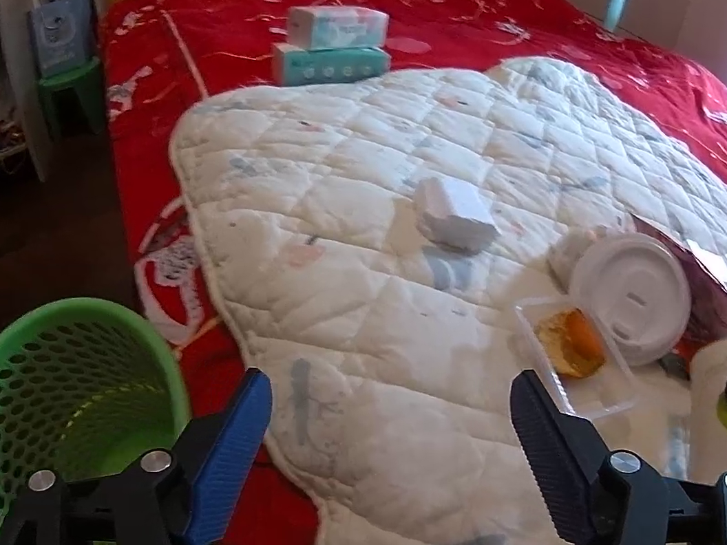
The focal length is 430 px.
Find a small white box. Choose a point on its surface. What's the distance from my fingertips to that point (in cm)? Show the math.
Where the fingertips would meet: at (391, 378), depth ≈ 13.1 cm
Small white box: at (454, 215), depth ≈ 29.4 cm
Forward = object depth − fingertip depth = 29.4 − 13.1 = 16.3 cm
Right of the fingertips ≈ 4.4 cm
Down from the fingertips ≈ -7.1 cm
Straight-line distance = √(forward² + right² + down²) = √(16.3² + 4.4² + (-7.1)²) = 18.3 cm
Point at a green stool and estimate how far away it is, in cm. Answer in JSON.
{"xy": [73, 83], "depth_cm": 109.0}
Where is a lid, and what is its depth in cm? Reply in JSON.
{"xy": [629, 296], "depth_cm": 25.0}
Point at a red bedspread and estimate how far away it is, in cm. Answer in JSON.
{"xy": [250, 0], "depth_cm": 86.6}
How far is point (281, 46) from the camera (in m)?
0.53
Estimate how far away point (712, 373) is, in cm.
18.7
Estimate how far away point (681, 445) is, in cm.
21.2
